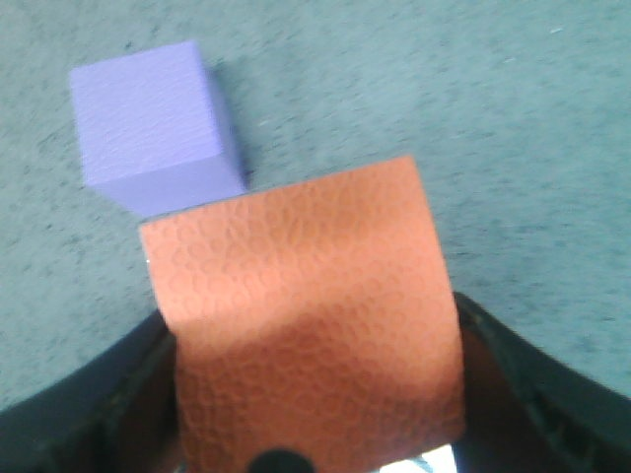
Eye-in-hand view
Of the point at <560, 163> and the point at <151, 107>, the point at <560, 163> is lower.
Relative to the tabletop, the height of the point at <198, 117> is 6.0 centimeters.
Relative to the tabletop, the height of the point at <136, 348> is 16.9 centimeters.
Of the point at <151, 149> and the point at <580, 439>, the point at <580, 439> is higher.
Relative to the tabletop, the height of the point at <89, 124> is 6.0 centimeters.
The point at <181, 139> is 6.0 centimeters above the tabletop.
